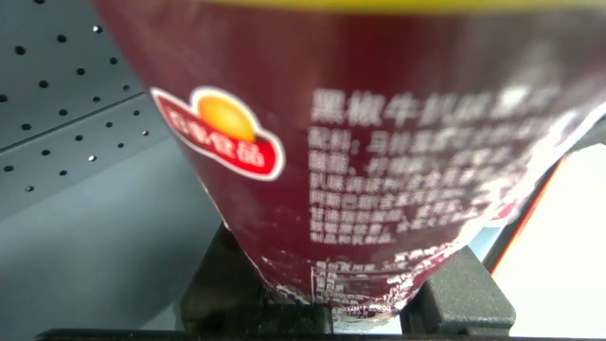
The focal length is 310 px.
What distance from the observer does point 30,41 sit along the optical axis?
0.199 m

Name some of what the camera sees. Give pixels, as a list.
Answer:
- can (380,162)

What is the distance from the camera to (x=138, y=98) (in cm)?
27.1
